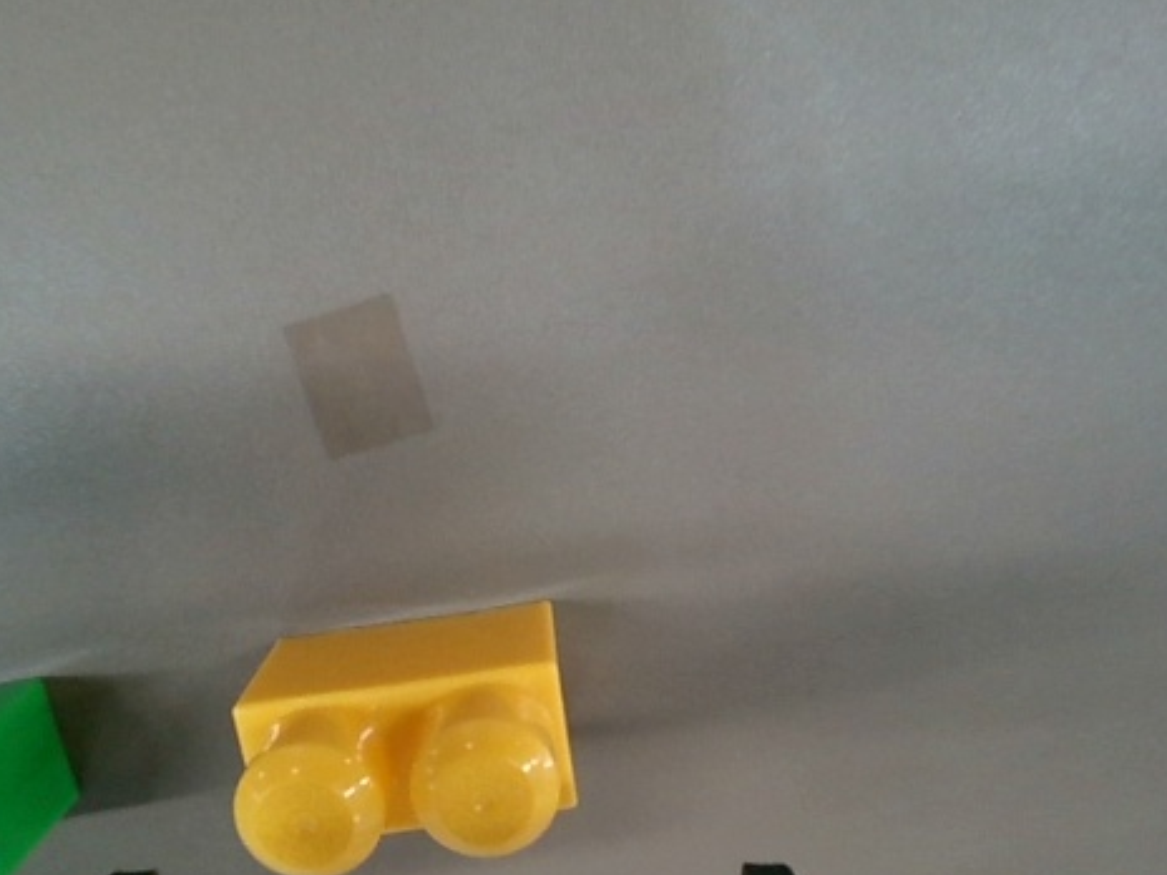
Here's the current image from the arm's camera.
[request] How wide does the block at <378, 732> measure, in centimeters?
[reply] About 5.7 centimeters across.
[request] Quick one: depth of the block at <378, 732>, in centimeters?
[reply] I'd estimate 18.4 centimeters.
